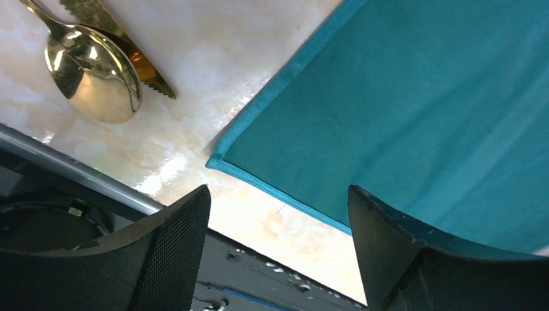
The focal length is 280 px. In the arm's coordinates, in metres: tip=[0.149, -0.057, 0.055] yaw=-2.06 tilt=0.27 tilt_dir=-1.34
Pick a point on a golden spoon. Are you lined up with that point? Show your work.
Golden spoon: at (92, 70)
Going straight down, the gripper lands at: (265, 142)
Gap right in the picture ≈ -0.079 m
Gap up in the picture ≈ 0.059 m
Picture right, in the arm's axes = (cos(yaw), sin(yaw)) = (cos(-2.06), sin(-2.06)) = (-0.470, -0.883)
Picture up, in the arm's axes = (-sin(yaw), cos(yaw)) = (0.883, -0.470)
Move = gap right · picture right + gap up · picture up = -0.079 · (-0.470, -0.883) + 0.059 · (0.883, -0.470) = (0.089, 0.042) m
Target = tip + move = (0.149, -0.057) + (0.089, 0.042) = (0.238, -0.015) m
Distance to move = √(0.089² + 0.042²) = 0.098 m
Lined up (within 0.02 m)? 0.098 ≥ 0.02, so no
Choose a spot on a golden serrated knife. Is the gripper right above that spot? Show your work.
Golden serrated knife: at (96, 19)
Going straight down, the gripper lands at: (265, 142)
Gap right in the picture ≈ -0.073 m
Gap up in the picture ≈ 0.078 m
Picture right, in the arm's axes = (cos(yaw), sin(yaw)) = (cos(-2.06), sin(-2.06)) = (-0.470, -0.883)
Picture up, in the arm's axes = (-sin(yaw), cos(yaw)) = (0.883, -0.470)
Move = gap right · picture right + gap up · picture up = -0.073 · (-0.470, -0.883) + 0.078 · (0.883, -0.470) = (0.103, 0.028) m
Target = tip + move = (0.149, -0.057) + (0.103, 0.028) = (0.252, -0.029) m
Distance to move = √(0.103² + 0.028²) = 0.107 m
Lined up (within 0.02 m)? 0.107 ≥ 0.02, so no
